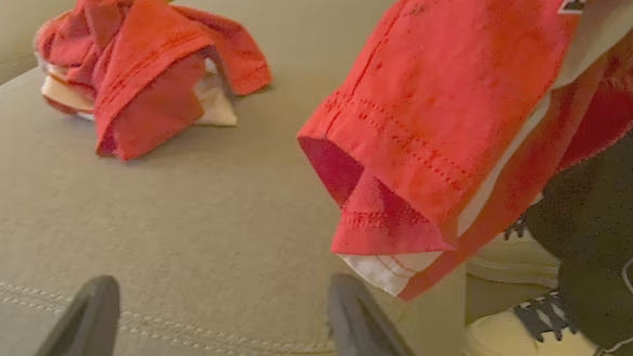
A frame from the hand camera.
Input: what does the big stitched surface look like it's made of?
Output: It looks like woven upholstery fabric.
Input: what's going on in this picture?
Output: A crumpled red garment lies on a wide beige surface while another red and white one hangs at the right, with someone's shoes behind it and two gripper tips at the bottom edge.
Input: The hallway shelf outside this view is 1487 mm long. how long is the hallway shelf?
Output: The hallway shelf is 1487 mm long.
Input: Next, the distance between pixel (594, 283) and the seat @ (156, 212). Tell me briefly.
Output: About 52.2 cm apart.
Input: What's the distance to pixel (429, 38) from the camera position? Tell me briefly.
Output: I'd estimate 18.5 cm.
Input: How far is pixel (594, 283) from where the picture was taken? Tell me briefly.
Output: Maybe 64.0 cm.
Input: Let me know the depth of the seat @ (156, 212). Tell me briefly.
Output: I'd estimate 34.6 cm.
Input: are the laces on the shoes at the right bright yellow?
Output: No, they're dark.
